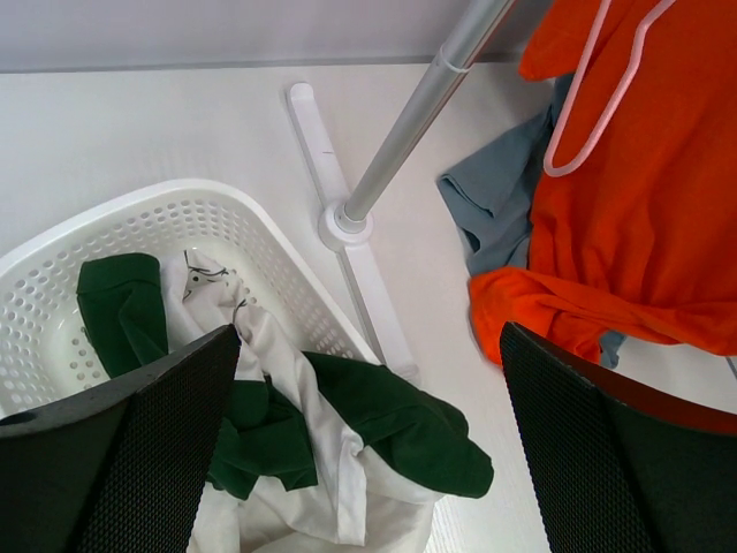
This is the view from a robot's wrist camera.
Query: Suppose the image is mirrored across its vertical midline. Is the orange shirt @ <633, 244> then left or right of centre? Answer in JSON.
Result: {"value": "left"}
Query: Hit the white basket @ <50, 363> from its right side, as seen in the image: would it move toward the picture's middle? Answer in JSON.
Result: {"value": "no"}
